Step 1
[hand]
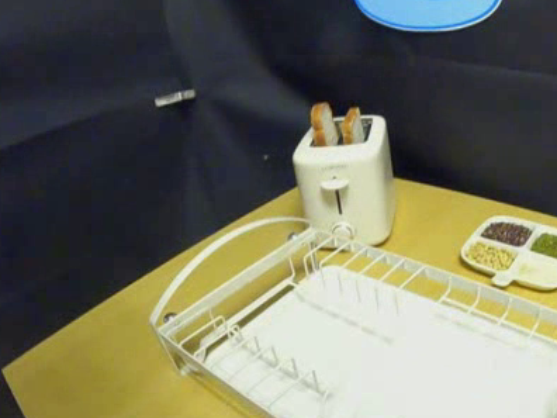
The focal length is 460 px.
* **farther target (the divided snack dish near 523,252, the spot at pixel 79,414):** divided snack dish near 523,252
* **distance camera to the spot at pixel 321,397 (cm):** 39.8
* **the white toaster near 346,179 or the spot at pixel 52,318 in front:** white toaster near 346,179
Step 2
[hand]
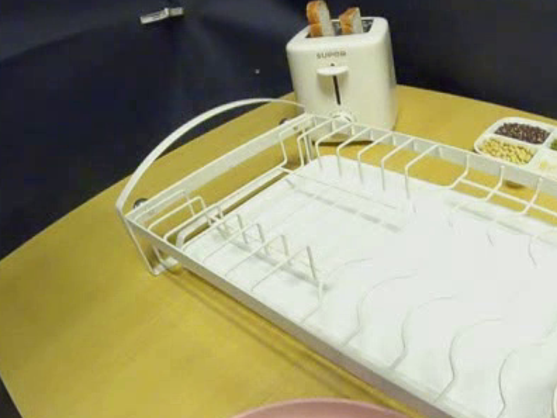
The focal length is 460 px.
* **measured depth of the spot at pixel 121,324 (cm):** 37.9
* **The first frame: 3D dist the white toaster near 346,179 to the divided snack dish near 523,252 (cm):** 26.3
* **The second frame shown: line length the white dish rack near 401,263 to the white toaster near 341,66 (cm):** 28.6
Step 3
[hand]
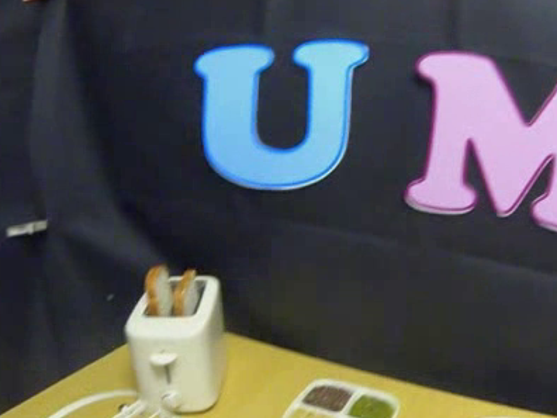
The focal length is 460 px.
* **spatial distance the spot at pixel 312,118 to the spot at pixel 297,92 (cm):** 6.3
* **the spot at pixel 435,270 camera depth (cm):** 73.7
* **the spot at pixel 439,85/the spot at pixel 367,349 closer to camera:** spot at pixel 439,85
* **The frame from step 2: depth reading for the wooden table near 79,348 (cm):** 36.2
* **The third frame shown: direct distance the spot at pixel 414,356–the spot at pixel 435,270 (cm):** 19.5
